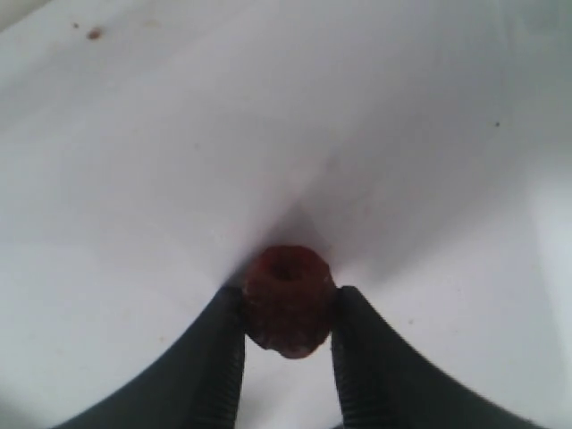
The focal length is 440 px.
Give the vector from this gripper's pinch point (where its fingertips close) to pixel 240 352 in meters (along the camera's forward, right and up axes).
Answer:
(-0.010, -0.012, -0.005)

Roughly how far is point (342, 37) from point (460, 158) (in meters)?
0.051

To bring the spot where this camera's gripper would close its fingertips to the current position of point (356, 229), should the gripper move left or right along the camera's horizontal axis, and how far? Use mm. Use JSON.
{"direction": "right", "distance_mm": 19}

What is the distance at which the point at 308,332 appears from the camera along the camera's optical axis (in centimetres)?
10.7

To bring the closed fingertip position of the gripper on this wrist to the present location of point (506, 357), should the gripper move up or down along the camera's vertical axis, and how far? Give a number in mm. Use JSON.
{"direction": "down", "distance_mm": 30}

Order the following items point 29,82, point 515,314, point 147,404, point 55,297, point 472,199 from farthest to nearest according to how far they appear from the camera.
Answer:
point 515,314
point 472,199
point 55,297
point 29,82
point 147,404

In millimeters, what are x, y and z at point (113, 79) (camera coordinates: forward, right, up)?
(92, -35, 24)

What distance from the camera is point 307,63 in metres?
0.102

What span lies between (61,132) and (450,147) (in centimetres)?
9.8

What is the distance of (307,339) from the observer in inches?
4.24

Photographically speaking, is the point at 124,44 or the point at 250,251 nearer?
the point at 124,44

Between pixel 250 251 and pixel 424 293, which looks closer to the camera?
pixel 250 251

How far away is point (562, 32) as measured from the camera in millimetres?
111

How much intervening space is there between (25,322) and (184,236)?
1.72 inches

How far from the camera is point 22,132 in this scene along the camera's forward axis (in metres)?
0.091

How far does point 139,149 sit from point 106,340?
55 millimetres

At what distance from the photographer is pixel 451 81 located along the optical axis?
0.378ft

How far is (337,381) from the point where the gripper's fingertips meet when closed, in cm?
1.9

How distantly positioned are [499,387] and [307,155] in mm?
141

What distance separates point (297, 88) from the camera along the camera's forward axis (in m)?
0.104

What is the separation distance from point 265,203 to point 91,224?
0.042m

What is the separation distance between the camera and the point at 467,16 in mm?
109

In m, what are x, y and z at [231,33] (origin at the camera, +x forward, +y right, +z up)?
(0.094, -0.011, 0.035)

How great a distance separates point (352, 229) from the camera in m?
0.126

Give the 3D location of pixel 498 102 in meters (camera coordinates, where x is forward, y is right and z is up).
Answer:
(0.122, 0.059, 0.026)

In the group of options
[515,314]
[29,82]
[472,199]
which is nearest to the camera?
[29,82]

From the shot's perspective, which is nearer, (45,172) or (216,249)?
(45,172)
